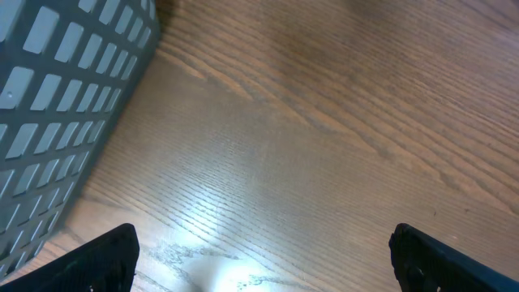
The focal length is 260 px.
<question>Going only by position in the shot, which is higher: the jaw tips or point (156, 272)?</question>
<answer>The jaw tips</answer>
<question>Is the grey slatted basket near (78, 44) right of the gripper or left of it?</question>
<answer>Left</answer>
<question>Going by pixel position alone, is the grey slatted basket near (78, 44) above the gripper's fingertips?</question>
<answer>Yes</answer>
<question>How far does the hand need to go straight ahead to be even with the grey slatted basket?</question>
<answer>0.118 m</answer>
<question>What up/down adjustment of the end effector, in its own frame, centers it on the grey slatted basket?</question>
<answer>Up: 0.057 m</answer>
